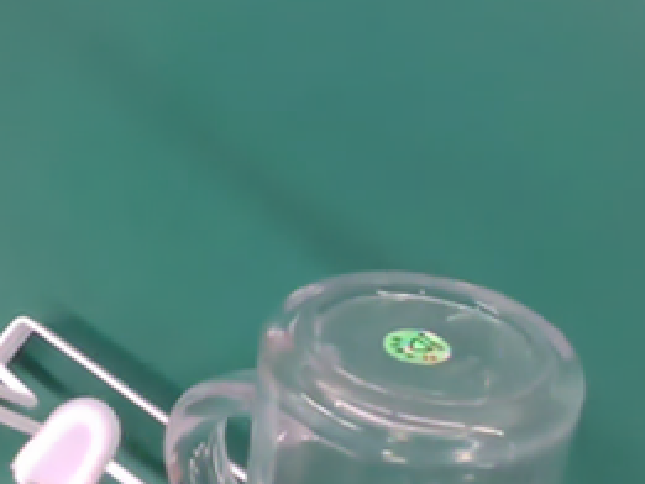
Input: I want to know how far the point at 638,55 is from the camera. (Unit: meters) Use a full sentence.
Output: In camera coordinates, the point at 638,55 has a depth of 0.447 m.
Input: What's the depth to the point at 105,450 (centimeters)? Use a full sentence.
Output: From the lens, the point at 105,450 is about 26.8 cm away.
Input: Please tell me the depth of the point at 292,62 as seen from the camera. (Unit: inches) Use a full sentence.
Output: From the lens, the point at 292,62 is about 18.7 in away.
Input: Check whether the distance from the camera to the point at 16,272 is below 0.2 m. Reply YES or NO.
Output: NO
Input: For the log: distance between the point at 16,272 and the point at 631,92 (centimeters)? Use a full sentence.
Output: The direct distance between the point at 16,272 and the point at 631,92 works out to 26.2 cm.
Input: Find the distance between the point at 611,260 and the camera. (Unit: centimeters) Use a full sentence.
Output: The range from the camera to the point at 611,260 is 42.5 cm.
